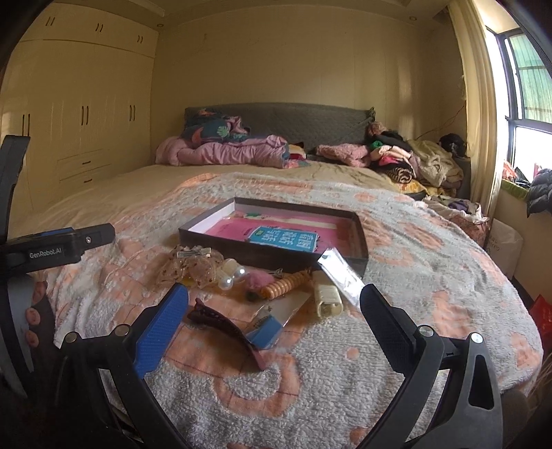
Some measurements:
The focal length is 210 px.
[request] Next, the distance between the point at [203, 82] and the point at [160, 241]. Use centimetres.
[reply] As the crow flies, the point at [203, 82] to the point at [160, 241] is 263.0 cm.
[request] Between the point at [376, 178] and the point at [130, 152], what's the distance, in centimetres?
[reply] From the point at [376, 178] to the point at [130, 152] it is 279.6 cm.
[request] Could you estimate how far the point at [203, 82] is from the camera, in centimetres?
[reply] The z-distance from the camera to the point at [203, 82] is 211.0 cm.
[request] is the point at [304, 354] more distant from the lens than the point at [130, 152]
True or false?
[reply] False.
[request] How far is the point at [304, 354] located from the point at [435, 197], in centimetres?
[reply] The distance from the point at [304, 354] to the point at [435, 197] is 168.2 cm.
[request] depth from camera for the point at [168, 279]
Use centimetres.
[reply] The depth of the point at [168, 279] is 23.5 cm.
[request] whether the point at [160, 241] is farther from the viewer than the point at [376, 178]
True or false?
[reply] False.
